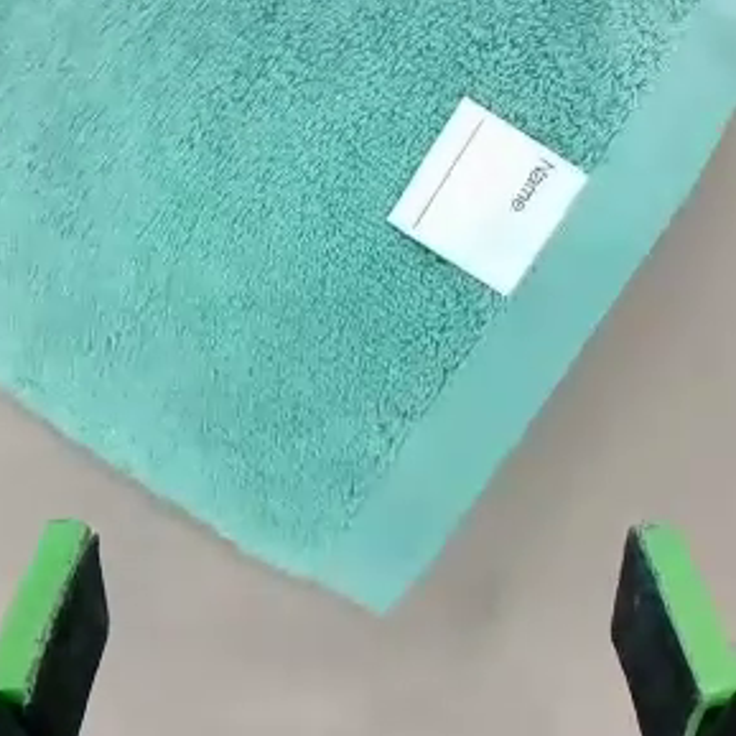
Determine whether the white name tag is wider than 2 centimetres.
Yes
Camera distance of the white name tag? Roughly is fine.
20 centimetres
